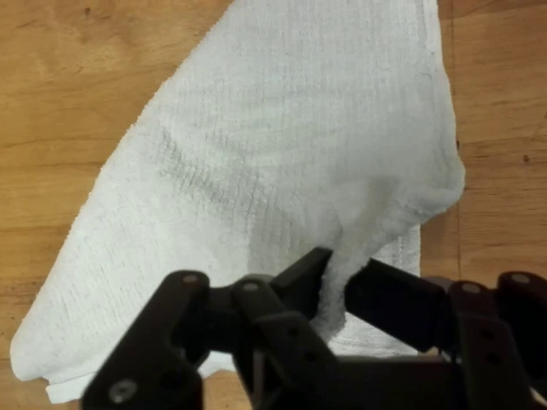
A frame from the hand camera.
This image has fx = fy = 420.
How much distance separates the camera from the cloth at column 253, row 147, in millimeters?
246 millimeters
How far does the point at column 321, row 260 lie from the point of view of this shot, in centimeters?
15.4 centimeters
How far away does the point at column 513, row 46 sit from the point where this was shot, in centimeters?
25.6 centimeters
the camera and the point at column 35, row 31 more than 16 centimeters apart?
yes
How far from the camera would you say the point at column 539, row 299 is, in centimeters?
11.8 centimeters
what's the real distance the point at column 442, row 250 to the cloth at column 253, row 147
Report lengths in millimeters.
143 millimeters
